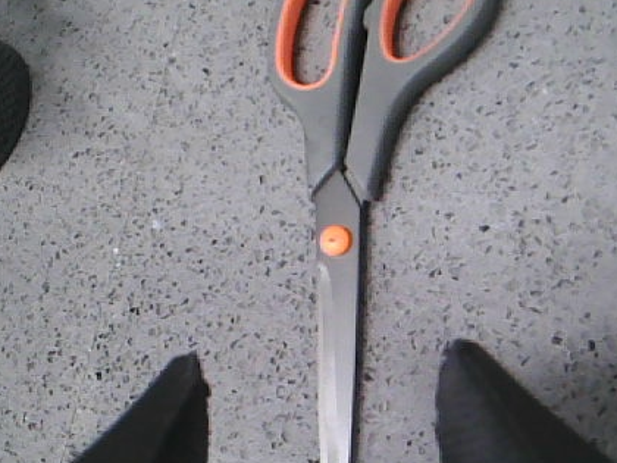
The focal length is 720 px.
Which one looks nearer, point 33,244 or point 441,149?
point 441,149

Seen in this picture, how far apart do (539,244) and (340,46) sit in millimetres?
95

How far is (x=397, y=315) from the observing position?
0.728ft

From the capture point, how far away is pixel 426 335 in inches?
8.53

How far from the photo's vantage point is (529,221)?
0.215 meters

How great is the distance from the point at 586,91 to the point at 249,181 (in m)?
0.116

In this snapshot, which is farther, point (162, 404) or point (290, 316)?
point (290, 316)

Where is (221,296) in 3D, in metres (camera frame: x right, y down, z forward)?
(-0.030, 0.022, 0.246)

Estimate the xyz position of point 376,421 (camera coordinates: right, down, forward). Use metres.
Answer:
(0.020, 0.056, 0.214)

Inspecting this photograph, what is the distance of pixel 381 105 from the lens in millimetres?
235

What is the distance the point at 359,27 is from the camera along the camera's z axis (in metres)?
0.248

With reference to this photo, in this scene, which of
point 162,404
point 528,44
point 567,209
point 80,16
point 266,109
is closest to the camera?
point 162,404

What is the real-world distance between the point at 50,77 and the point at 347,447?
20.2cm

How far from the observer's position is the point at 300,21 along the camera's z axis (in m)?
0.270

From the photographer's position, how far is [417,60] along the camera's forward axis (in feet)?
0.766

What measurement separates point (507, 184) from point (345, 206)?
0.051m

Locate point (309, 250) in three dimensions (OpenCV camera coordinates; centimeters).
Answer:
(0.0, 0.6, 23.9)

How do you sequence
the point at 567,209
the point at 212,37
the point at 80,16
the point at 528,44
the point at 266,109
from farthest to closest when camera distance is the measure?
the point at 80,16, the point at 212,37, the point at 266,109, the point at 528,44, the point at 567,209

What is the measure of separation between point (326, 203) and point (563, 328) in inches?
3.23

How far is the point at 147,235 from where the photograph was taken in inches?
10.44

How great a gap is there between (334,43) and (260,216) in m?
0.066

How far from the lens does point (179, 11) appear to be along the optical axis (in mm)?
295
